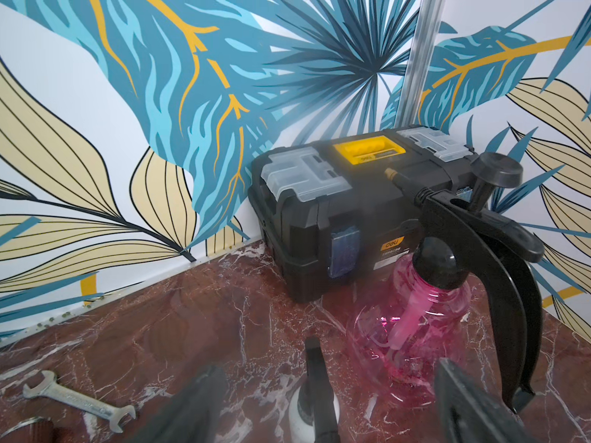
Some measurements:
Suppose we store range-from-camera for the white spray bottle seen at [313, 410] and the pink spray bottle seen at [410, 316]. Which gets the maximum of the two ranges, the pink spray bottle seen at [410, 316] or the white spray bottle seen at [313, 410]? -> The pink spray bottle.
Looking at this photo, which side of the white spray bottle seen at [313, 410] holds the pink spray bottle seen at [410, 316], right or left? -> Right.
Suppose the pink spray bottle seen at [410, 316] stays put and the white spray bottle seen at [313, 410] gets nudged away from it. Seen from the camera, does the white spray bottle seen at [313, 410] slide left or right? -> Left.
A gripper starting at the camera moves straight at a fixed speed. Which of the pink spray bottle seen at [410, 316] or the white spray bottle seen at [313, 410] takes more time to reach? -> The pink spray bottle.
